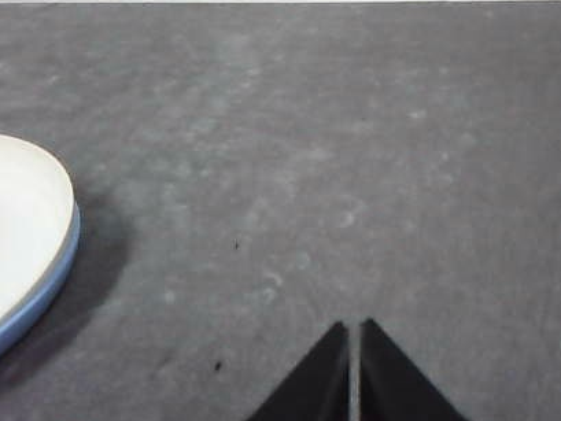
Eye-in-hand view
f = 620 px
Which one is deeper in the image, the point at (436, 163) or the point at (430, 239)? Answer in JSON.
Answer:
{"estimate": "point at (436, 163)"}
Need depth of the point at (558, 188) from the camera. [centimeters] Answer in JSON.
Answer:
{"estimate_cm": 35.4}
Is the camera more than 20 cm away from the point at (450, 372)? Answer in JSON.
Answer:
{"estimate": true}
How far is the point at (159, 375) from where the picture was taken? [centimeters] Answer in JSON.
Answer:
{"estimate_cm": 27.7}
